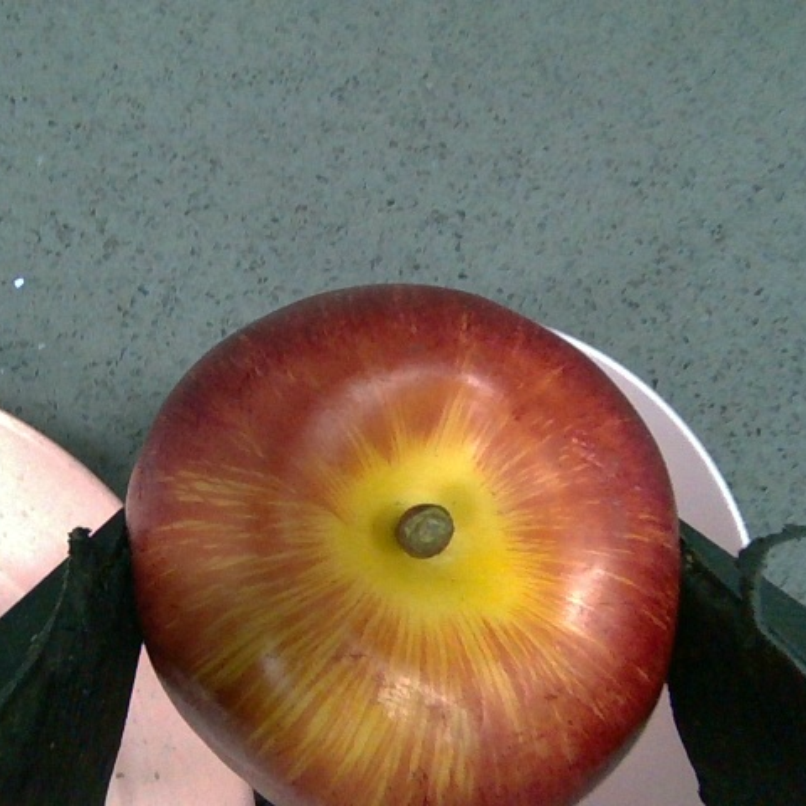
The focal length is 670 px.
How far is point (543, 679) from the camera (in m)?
0.073
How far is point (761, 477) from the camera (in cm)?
20.6
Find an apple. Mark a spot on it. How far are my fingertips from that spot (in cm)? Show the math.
Where the fingertips would meet: at (397, 535), depth ≈ 10.2 cm
Apple: at (403, 521), depth ≈ 7.6 cm
Forward = object depth − fingertip depth = 7.6 − 10.2 = -2.6 cm
Right of the fingertips ≈ -0.2 cm
Down from the fingertips ≈ -0.6 cm
Total distance = √(forward² + right² + down²) = √((-2.6)² + (-0.2)² + (-0.6)²) = 2.7 cm
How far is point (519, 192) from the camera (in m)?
0.236
